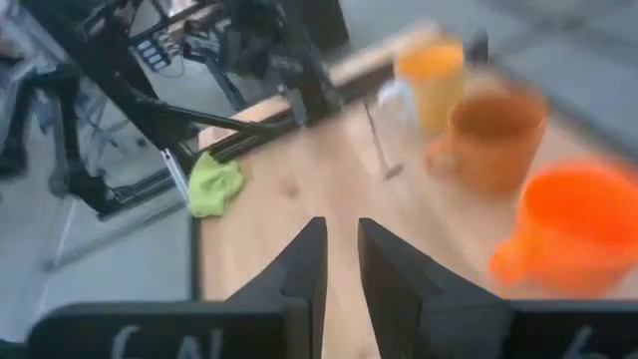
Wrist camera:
[request] Less than 79 centimetres between the lens and the spot at column 477, row 262?
[reply] yes
[request] I need to know: is the cloth @ column 215, row 184 over 30 centimetres from the camera?
[reply] yes
[request] If I'm looking through this camera, how far away is the spot at column 280, row 291? (Unit: cm)
[reply] 6.0 centimetres
